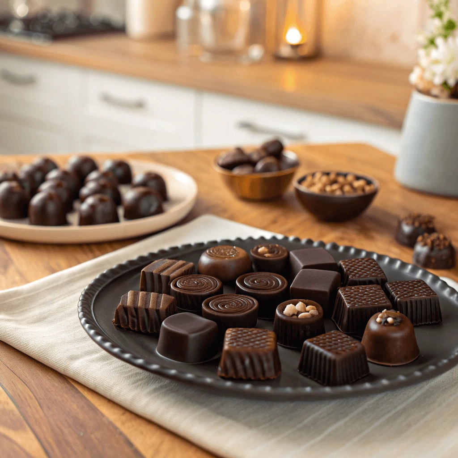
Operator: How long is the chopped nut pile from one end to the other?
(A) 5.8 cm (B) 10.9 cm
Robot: (A)
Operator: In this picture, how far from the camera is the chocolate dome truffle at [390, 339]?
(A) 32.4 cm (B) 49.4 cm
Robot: (B)
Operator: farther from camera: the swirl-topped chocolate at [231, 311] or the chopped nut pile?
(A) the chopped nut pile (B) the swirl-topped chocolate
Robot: (A)
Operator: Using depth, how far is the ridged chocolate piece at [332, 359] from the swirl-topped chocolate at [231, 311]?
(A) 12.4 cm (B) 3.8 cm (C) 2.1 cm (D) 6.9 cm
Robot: (D)
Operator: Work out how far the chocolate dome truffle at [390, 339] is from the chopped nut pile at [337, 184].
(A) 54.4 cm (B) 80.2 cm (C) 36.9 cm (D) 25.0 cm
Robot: (D)
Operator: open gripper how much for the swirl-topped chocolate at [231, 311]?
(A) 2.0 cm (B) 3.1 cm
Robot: (B)
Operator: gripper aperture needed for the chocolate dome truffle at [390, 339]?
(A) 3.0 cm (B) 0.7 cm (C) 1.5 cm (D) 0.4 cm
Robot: (A)
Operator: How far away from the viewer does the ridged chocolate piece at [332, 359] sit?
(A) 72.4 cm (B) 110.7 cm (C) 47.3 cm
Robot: (C)
